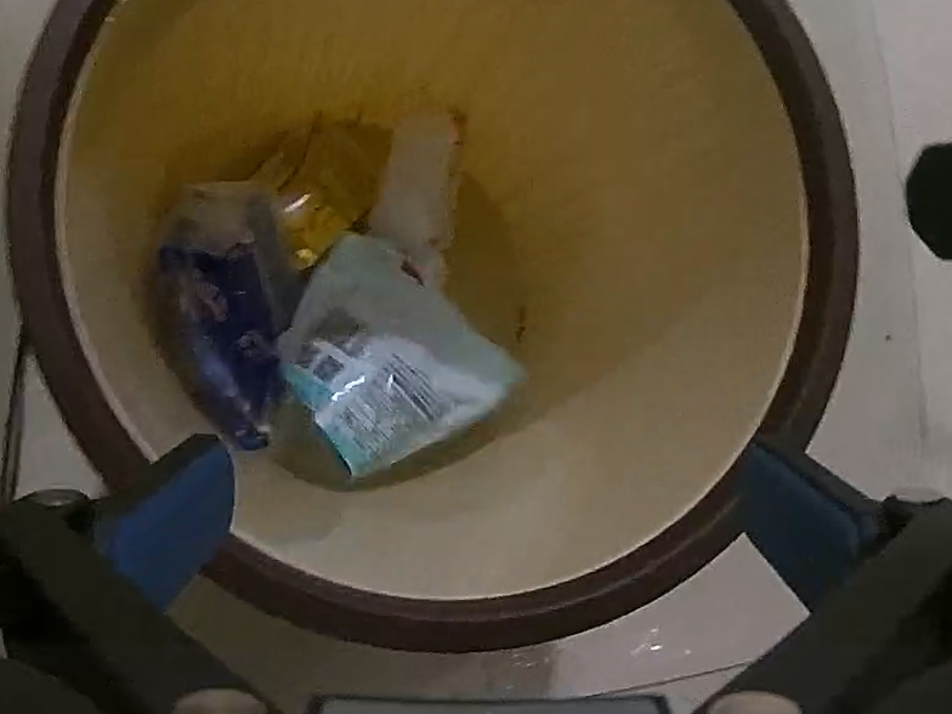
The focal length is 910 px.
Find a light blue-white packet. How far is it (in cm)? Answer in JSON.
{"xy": [383, 363], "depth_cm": 40.8}
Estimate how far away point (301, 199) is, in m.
0.449
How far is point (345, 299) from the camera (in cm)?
42.3
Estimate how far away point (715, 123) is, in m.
0.313
